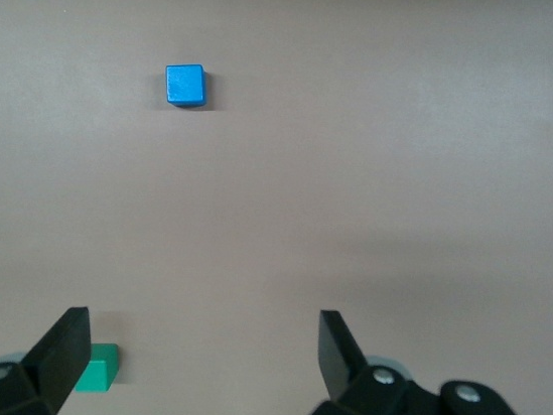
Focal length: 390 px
Query: How wide does the hand have to open to take the blue cube? Reply in plain English.
Result: About 52 millimeters across.
Query: The blue cube vs the robot bases, which is nearer the lens? Reply in plain English.
Result: The robot bases sit closer.
Query: The blue cube located at (183, 85) from the robot bases located at (45, 363), distance? Reply in plain English.
Result: 440 millimeters or so.
